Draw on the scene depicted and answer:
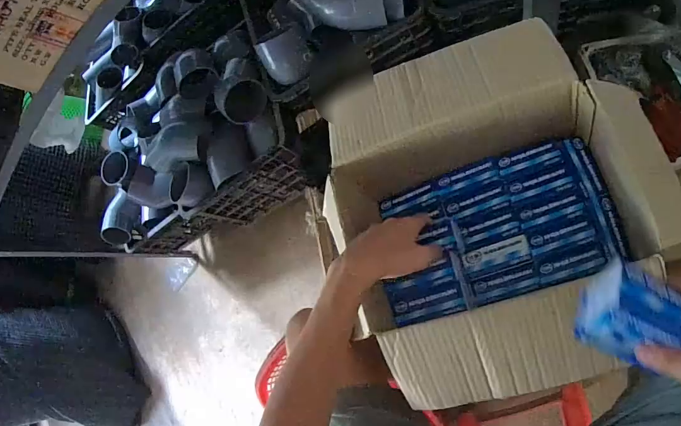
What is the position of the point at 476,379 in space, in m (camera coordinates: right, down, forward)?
(0.147, 0.182, 0.378)

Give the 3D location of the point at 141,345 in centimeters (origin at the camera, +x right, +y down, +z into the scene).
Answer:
(-85.4, 49.2, 138.9)

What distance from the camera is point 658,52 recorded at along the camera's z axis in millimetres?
573

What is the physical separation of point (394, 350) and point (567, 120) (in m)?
0.386

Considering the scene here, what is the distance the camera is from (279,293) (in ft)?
3.658

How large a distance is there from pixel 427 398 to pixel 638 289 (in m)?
0.276

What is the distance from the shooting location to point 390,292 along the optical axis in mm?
510

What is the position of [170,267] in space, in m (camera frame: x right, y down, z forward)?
(-0.640, 0.172, 1.331)

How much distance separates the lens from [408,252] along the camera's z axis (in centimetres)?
42.7

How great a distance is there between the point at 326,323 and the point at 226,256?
3.007 ft

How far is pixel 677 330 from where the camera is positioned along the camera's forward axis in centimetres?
19.6

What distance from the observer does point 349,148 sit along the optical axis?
1.685 ft

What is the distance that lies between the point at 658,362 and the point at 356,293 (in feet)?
0.952

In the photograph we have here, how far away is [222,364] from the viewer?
3.821ft

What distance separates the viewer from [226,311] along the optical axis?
1.204m

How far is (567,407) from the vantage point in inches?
23.25

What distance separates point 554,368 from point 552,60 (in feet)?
1.186
